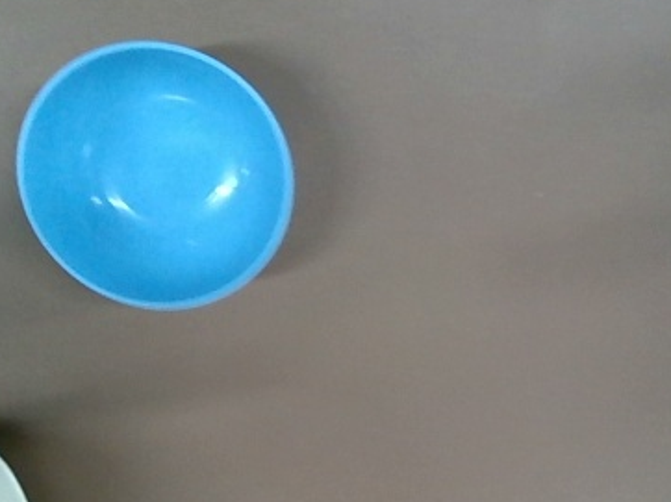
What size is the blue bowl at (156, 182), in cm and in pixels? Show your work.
Physical size ≈ 13.3 cm
Edges: (17, 175), (291, 175)
Size in pixels = 291 - 17 = 274 px
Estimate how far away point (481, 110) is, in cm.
42.3
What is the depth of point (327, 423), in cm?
47.9
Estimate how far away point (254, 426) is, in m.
0.474
